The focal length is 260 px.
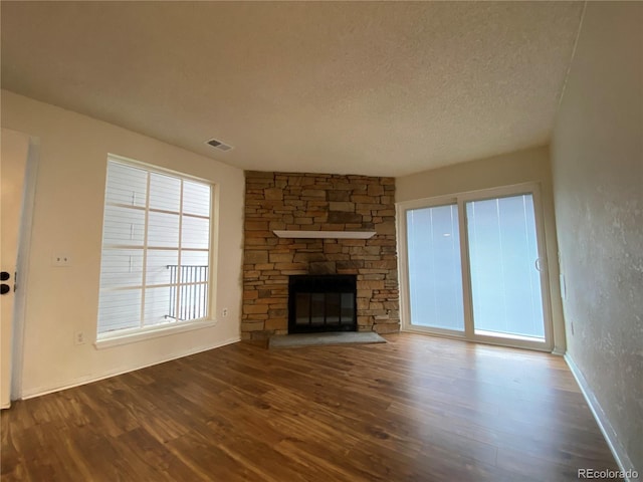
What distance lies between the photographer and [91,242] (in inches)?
96.5

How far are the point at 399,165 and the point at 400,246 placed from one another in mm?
1279

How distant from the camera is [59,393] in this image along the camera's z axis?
2.14 meters

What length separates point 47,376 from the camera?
216cm

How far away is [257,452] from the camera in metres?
1.45

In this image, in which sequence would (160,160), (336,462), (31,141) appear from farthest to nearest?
(160,160) > (31,141) > (336,462)

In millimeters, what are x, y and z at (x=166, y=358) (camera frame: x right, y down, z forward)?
(-1711, 1301, 2891)

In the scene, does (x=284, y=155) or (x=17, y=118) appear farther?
(x=284, y=155)

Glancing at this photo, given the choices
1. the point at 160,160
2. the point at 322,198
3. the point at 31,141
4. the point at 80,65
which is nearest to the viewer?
the point at 80,65

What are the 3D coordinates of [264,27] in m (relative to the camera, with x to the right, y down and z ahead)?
(-0.33, -1.26, 1.54)

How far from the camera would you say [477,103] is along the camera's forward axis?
2.29 m

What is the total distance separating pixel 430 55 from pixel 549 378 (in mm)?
2872

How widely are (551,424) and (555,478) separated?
21.8 inches

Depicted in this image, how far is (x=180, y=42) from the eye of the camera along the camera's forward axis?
1.65 m

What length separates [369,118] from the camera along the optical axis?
2.53 m

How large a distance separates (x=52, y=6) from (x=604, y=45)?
2.86 metres

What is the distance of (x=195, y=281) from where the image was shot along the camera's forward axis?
3.45m

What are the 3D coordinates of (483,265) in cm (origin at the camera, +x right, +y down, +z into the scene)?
(220, 33, 356)

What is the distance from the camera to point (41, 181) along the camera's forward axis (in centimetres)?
221

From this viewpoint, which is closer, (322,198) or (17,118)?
(17,118)

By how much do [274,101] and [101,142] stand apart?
1781mm

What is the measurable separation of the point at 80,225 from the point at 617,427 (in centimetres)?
406

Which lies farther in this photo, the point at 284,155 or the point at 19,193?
the point at 284,155
